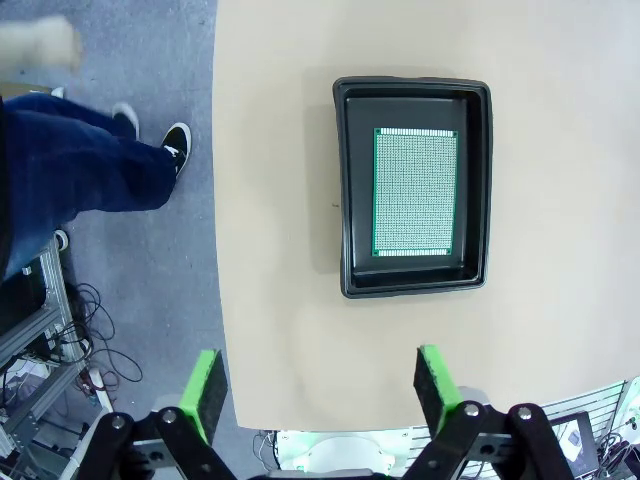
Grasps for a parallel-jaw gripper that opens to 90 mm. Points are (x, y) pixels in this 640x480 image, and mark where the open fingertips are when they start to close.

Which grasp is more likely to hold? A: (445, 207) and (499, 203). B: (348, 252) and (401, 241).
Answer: A

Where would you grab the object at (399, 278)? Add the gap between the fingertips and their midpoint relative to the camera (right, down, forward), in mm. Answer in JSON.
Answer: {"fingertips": [[317, 204], [372, 192]], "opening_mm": 50, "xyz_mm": [22, -41, 318]}

